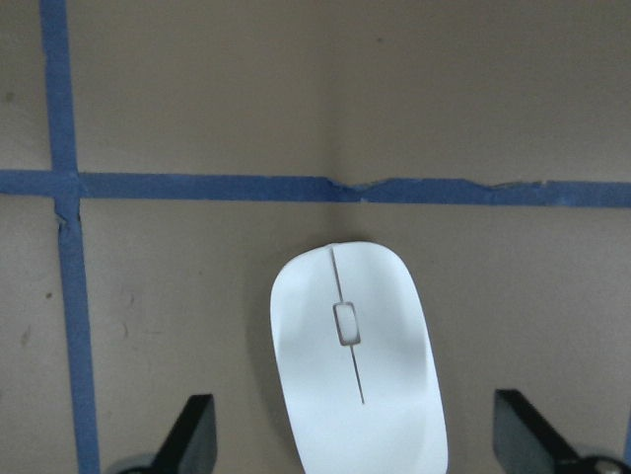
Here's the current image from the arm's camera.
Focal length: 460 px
Q1. Let me know the depth of pixel [247, 350].
[a] 139cm
[b] 72cm
[c] 19cm
[d] 37cm
A1. c

Q2. what is distance of pixel [355, 129] to the camera
[a] 17cm
[b] 59cm
[c] 110cm
[d] 32cm
A2. a

Q3. Which object has the greater depth, pixel [581, 78] or pixel [128, 412]?
[a] pixel [581, 78]
[b] pixel [128, 412]
A3. b

Q4. I'd like the distance from the camera to pixel [122, 119].
[a] 8cm
[b] 12cm
[c] 17cm
[d] 6cm
A4. c

Q5. How distant is pixel [355, 129] from pixel [122, 119]?
[a] 9cm
[b] 4cm
[c] 2cm
[d] 1cm
A5. a

